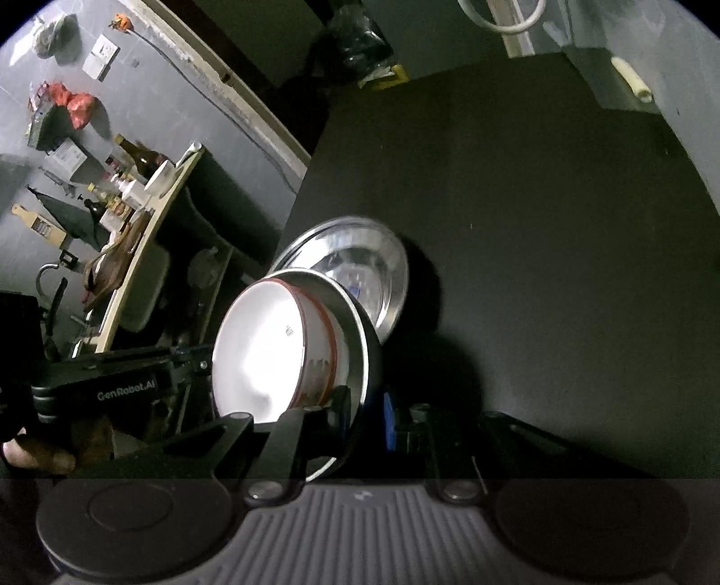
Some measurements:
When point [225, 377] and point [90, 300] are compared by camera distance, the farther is point [90, 300].
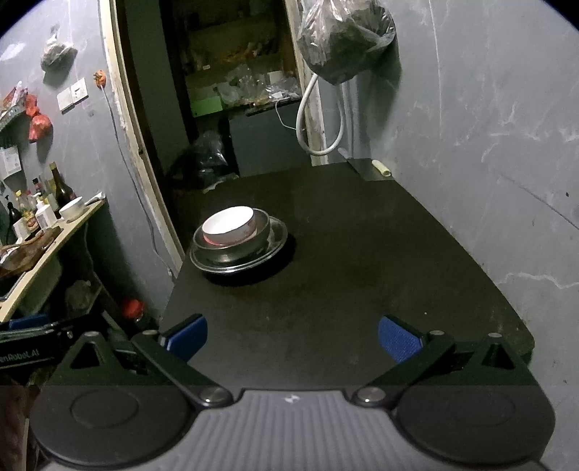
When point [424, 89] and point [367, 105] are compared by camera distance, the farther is point [367, 105].
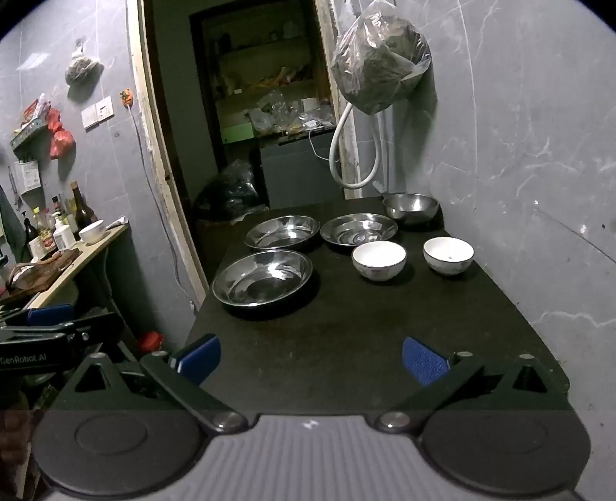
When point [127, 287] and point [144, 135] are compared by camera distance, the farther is point [127, 287].
